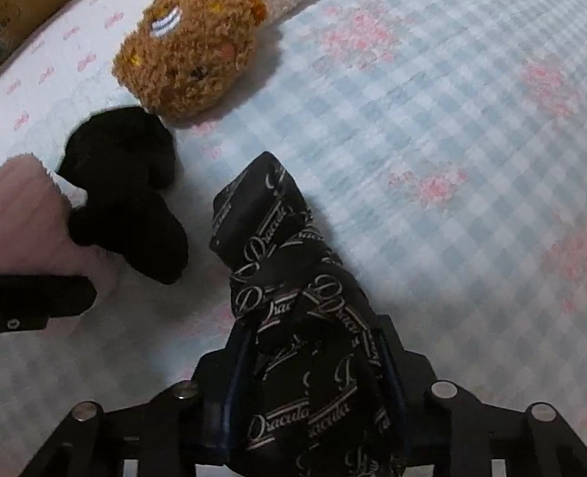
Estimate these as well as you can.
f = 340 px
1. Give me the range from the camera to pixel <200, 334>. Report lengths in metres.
0.140 m or so.
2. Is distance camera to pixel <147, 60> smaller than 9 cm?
no
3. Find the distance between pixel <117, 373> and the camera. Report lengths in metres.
Roughly 0.138 m.
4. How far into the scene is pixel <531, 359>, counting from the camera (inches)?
The depth is 5.0 in.
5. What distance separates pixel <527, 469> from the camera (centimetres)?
About 4.9 cm.
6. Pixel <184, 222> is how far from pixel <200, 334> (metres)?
Just about 0.050 m.
